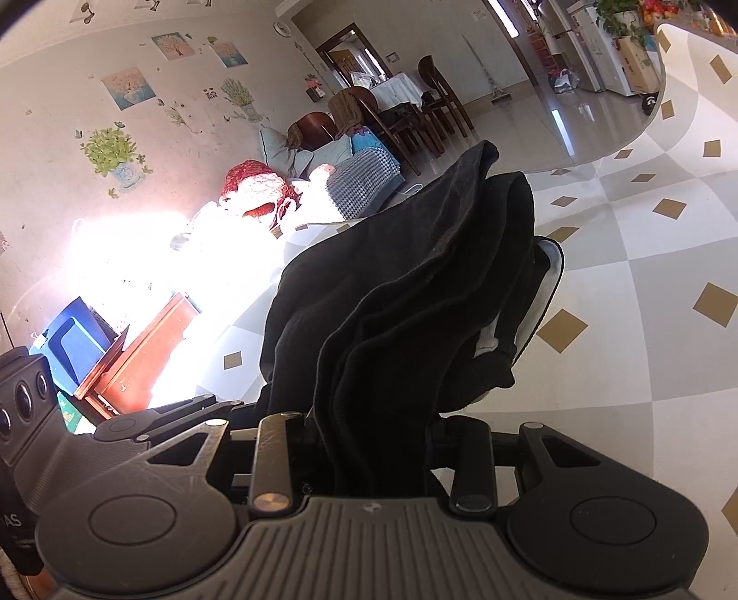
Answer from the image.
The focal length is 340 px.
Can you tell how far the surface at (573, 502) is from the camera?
52 mm
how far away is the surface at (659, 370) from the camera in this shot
206 mm
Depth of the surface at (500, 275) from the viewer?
109 mm
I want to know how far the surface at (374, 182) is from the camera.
1987 mm
